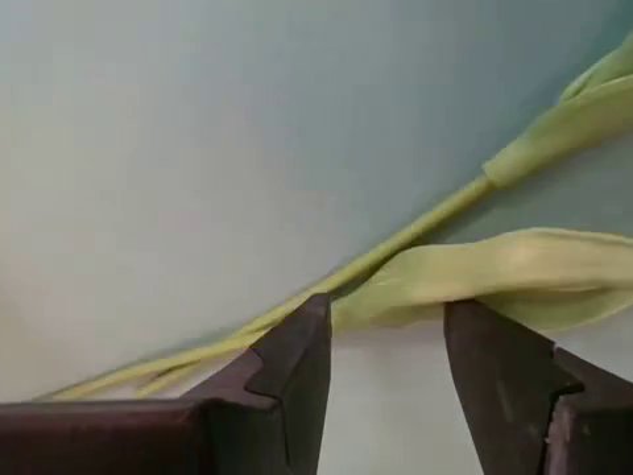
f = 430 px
larger camera distance the surface at (x=475, y=379) or the surface at (x=326, y=158) - the surface at (x=326, y=158)
the surface at (x=530, y=321) observed depth - 106 millimetres
the surface at (x=380, y=385) camera distance - 149 millimetres
depth reading for the surface at (x=561, y=215) - 101 millimetres
